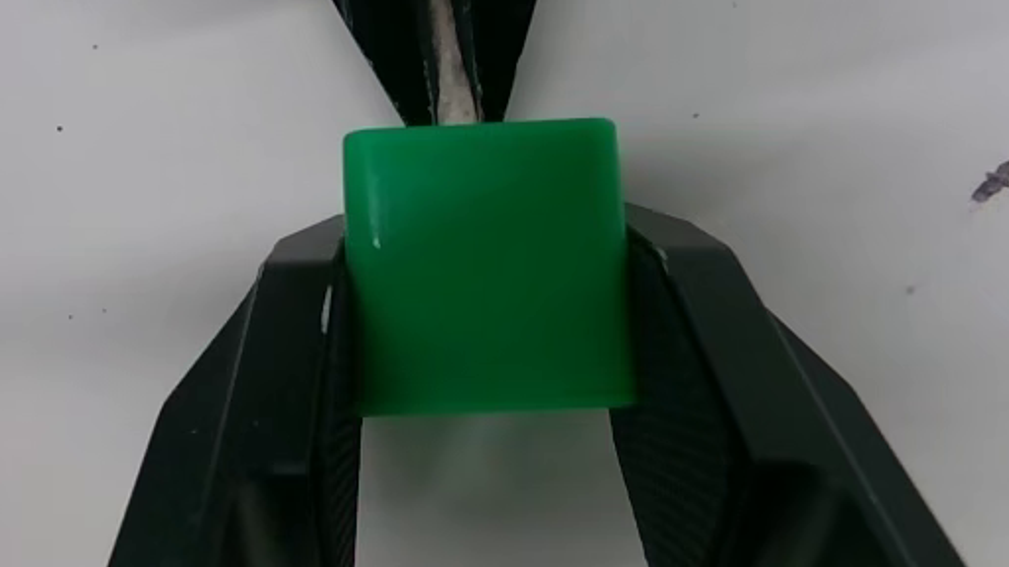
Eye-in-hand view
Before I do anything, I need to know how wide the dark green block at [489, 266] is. I'd put it at 1.1 in.
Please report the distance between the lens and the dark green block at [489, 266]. It's 3.0 in away.
